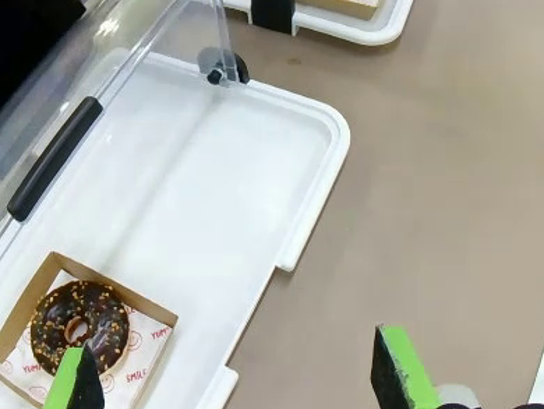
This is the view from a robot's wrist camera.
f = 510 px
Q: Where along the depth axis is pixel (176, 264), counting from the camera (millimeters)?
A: 463 millimeters.
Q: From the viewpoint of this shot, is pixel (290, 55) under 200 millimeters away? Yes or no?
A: No.
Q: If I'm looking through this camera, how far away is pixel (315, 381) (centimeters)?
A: 41.8 centimeters.
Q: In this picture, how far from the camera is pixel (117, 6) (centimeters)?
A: 37.7 centimeters.
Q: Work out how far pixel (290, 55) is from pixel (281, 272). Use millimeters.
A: 268 millimeters.
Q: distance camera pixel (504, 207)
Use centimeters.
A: 48.8 centimeters.
